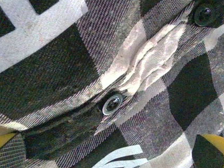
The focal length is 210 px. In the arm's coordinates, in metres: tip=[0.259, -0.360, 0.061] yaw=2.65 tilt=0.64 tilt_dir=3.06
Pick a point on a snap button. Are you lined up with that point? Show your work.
Snap button: pixel (112, 102)
Where the gripper would land, going straight down: (100, 124)
Error right in the image ≈ 0.005 m
Error up in the image ≈ 0.012 m
Image right, in the arm's axes = (cos(yaw), sin(yaw)) = (cos(2.65), sin(2.65)) = (-0.882, 0.472)
Image up, in the arm's axes = (-sin(yaw), cos(yaw)) = (-0.472, -0.882)
Move = error right × image right + error up × image up = 0.005 × (-0.882, 0.472) + 0.012 × (-0.472, -0.882) = (-0.010, -0.008) m
New position = tip + move = (0.259, -0.360) + (-0.010, -0.008) = (0.249, -0.368) m
Distance to move = √((-0.010)² + (-0.008)²) = 0.013 m
Lined up (within 0.02 m)? 0.013 < 0.02, so yes
